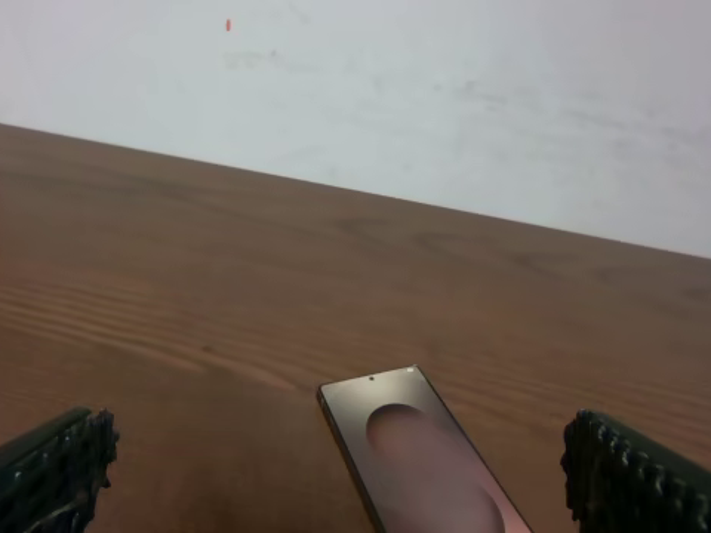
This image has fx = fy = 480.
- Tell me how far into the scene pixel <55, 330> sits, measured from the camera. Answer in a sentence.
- From the viewpoint of this photo, pixel <55, 330> is 12.7in away.
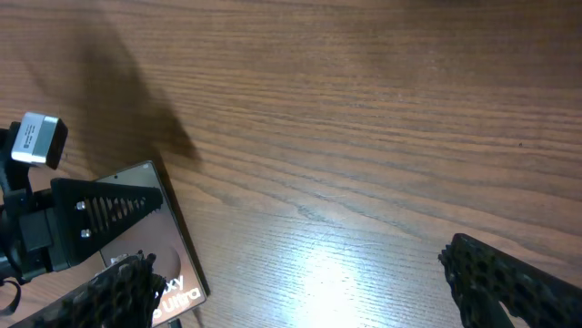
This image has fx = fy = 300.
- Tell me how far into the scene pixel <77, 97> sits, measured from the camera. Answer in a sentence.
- From the viewpoint of this photo, pixel <77, 97> is 14.1in away.
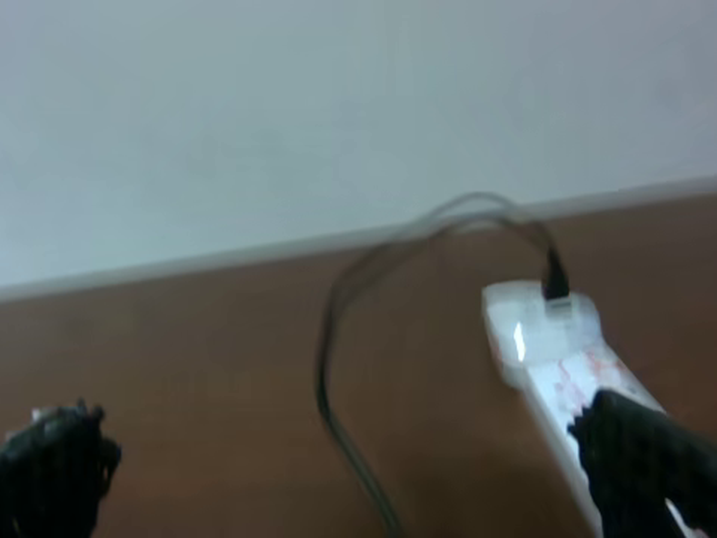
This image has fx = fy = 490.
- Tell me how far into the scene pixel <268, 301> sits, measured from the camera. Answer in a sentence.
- From the viewpoint of this photo, pixel <268, 301> is 19.9in away.
